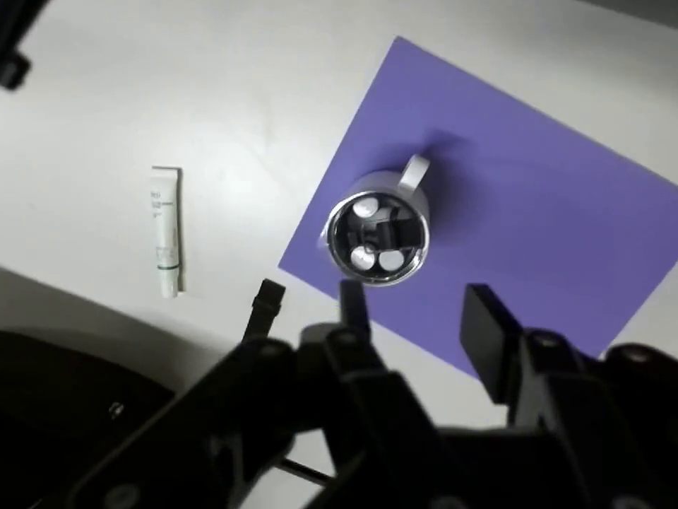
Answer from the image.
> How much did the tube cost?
Can't tell from the photo.
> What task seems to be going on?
A gripper seems to be picking up or placing items at a mug on a table.
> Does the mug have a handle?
Yes, the mug has a handle.
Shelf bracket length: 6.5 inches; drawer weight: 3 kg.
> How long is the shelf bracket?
6.5 inches.
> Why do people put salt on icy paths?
Salt lowers the freezing point of water, which helps the ice melt.
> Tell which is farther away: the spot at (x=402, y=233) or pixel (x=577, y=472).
spot at (x=402, y=233)
